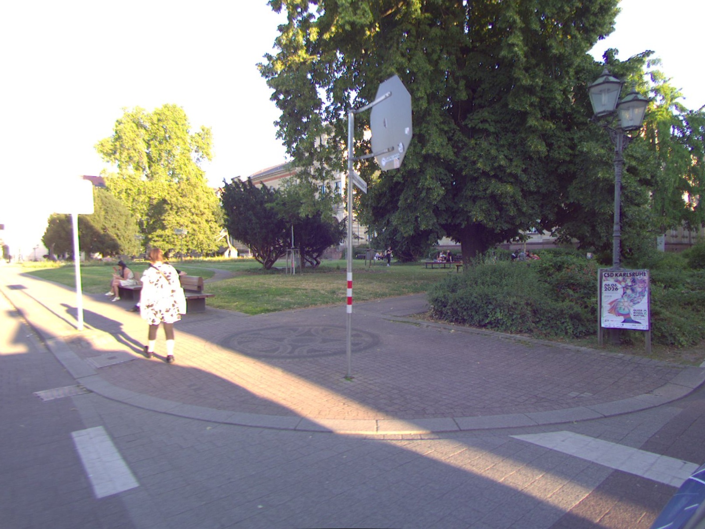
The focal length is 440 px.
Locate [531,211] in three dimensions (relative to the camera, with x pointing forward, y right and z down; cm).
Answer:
(1435, 587, -167)

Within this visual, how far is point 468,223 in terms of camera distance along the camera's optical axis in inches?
664

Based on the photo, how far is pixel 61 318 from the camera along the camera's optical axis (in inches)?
415

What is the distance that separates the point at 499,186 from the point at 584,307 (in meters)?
6.08

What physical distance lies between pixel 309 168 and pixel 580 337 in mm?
10982

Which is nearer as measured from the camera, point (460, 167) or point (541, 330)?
point (541, 330)

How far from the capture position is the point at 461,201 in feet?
47.4

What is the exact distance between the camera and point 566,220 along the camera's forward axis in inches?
612

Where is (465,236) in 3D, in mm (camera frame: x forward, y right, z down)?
(16993, 4402, -1025)

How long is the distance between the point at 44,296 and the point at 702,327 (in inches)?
750

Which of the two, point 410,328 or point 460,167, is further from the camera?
point 460,167

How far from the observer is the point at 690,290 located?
951 centimetres

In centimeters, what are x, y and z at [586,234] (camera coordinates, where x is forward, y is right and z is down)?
(1419, 760, -95)

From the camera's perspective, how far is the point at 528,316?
26.1 ft

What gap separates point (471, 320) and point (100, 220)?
85489mm

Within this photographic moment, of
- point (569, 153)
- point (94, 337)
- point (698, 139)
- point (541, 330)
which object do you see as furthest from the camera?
point (698, 139)

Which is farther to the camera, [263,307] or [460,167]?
[460,167]

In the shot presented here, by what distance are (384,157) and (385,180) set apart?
36.8 feet

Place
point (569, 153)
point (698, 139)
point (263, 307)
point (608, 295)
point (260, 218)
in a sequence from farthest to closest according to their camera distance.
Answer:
1. point (698, 139)
2. point (260, 218)
3. point (569, 153)
4. point (263, 307)
5. point (608, 295)

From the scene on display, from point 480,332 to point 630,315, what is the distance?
7.65ft

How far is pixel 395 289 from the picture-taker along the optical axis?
14.2 meters

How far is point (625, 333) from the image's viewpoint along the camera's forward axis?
22.4 feet

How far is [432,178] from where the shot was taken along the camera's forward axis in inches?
551
